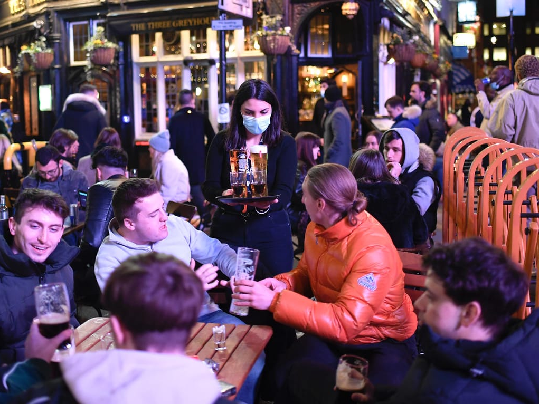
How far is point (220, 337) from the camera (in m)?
3.004
